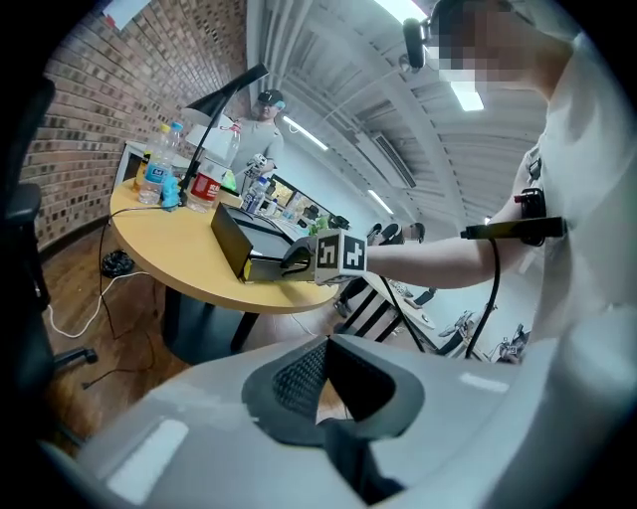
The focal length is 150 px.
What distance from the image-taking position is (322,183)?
13.715 feet

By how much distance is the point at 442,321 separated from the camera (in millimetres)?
2782

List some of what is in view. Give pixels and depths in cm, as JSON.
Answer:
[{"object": "box", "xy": [239, 243], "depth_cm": 28.6}]

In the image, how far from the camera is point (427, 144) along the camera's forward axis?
60.04 inches

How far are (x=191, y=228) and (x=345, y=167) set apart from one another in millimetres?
4564

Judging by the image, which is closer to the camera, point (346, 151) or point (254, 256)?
point (254, 256)

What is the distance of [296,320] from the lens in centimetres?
140.9

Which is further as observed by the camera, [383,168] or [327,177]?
[327,177]

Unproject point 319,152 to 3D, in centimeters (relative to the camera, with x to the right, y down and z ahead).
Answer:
(-5.8, -289.9, 368.9)

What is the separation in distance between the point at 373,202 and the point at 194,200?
4971mm

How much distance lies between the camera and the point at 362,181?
421.3cm

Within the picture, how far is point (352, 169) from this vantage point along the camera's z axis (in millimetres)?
4022

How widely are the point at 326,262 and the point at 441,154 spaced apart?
2.732 meters

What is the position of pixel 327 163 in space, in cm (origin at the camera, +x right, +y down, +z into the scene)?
(16.7, -264.8, 386.3)

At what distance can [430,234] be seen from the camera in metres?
3.665

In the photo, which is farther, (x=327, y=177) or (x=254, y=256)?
(x=327, y=177)

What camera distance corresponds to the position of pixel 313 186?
164.06 inches

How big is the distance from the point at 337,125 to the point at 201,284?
3379mm
